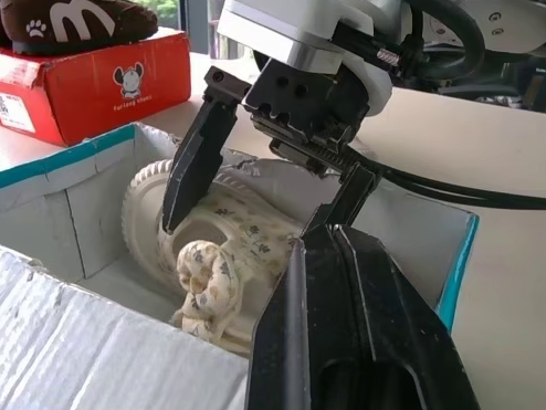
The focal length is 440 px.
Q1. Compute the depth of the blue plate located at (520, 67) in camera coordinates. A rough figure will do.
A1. There isn't a blue plate in this view.

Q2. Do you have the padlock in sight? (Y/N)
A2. N.

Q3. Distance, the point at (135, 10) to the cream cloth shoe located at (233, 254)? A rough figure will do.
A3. 38 cm or so.

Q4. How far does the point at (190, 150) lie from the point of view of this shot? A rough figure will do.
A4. I'd say 21 cm.

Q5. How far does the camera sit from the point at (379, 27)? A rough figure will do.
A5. About 18 cm.

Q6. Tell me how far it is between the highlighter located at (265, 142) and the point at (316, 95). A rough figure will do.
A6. This photo doesn't show any highlighter.

